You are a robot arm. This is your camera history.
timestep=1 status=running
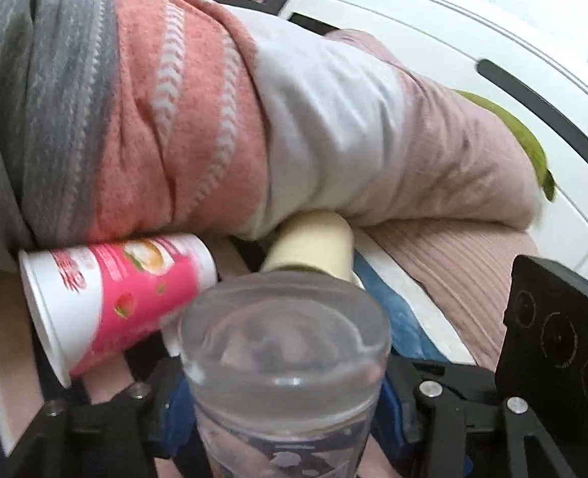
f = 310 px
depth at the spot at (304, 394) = 0.066 m
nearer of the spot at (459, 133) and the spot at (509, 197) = The spot at (459, 133)
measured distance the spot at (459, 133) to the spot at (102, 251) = 0.358 m
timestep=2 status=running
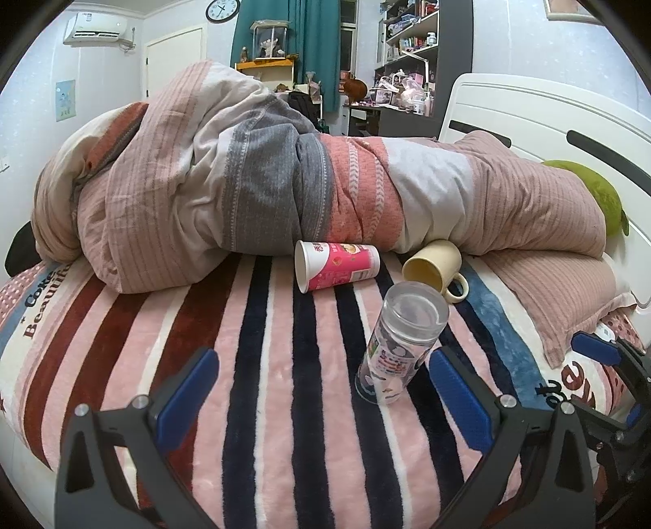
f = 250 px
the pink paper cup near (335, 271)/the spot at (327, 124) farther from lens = The spot at (327, 124)
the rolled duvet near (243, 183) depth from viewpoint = 0.298 m
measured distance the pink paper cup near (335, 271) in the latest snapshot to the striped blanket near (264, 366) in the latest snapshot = 0.171 m
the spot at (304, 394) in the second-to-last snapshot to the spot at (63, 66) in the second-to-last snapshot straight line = 0.168 m
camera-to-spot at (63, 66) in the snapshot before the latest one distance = 0.100 m
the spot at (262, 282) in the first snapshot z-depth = 0.097 m
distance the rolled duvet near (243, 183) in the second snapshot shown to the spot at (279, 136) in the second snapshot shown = 0.096 m
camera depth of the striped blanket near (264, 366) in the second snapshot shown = 0.280 m
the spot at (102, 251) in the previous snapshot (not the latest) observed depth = 0.156 m
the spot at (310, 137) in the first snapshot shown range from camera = 0.216 m
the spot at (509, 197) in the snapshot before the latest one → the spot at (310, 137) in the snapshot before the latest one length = 0.339 m
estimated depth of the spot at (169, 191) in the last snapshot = 0.270 m
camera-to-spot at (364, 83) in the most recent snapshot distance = 1.828 m
